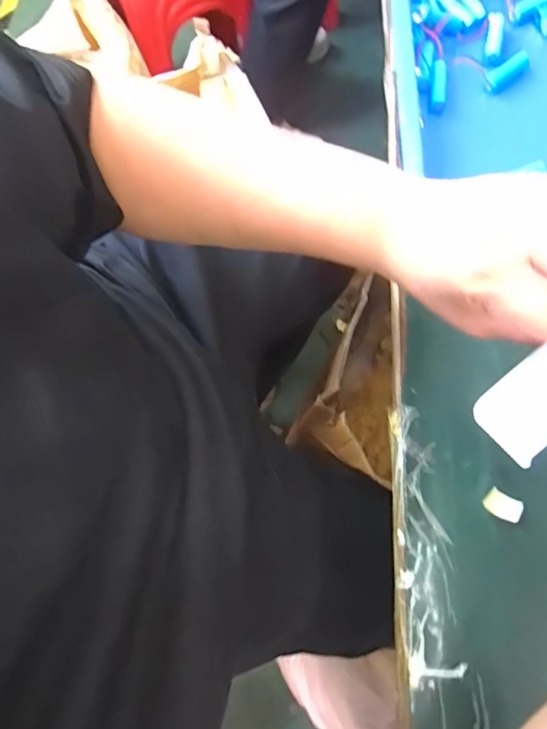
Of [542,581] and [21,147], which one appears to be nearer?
[21,147]

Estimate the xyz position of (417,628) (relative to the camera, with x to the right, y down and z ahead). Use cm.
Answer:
(10.1, 18.4, 32.4)

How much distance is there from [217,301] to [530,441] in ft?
1.129

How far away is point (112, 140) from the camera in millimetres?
295

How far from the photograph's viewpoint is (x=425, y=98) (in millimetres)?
450

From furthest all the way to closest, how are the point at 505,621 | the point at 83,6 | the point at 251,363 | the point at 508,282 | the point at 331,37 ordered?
the point at 331,37 > the point at 83,6 > the point at 251,363 > the point at 505,621 > the point at 508,282

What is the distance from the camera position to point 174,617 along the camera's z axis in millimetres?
263

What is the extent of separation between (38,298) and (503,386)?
0.253 m

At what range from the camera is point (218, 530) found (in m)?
0.320

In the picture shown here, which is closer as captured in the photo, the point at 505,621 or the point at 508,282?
the point at 508,282

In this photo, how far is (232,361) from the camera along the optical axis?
53.1cm

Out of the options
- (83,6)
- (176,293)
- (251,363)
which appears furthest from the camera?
(83,6)

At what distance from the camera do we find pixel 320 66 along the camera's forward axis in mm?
1369

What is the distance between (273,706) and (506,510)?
0.846m

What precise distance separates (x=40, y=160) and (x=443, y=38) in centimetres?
43.2

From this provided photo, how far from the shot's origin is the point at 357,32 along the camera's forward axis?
51.07 inches

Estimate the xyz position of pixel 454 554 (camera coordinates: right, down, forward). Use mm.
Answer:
(135, 141, 345)

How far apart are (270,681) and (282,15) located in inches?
52.79

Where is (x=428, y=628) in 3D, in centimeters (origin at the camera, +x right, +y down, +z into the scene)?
(10.8, 18.5, 32.5)

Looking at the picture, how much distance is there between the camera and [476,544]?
0.347 m

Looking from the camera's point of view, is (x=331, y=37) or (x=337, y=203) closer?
(x=337, y=203)

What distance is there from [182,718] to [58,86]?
1.173ft

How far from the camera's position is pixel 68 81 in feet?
0.934
